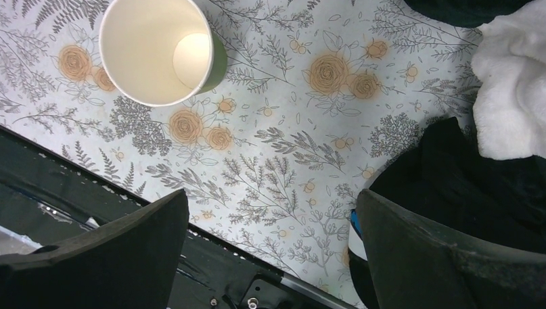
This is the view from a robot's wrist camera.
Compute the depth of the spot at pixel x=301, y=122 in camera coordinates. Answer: About 0.331 m from the camera.
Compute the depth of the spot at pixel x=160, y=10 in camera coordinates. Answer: About 0.245 m from the camera.
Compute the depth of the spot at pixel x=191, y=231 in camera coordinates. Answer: About 0.369 m from the camera.
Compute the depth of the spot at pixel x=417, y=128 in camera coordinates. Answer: About 0.322 m from the camera.
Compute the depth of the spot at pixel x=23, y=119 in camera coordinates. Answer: About 0.356 m from the camera.
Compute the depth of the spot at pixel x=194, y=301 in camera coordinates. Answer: About 0.383 m from the camera.
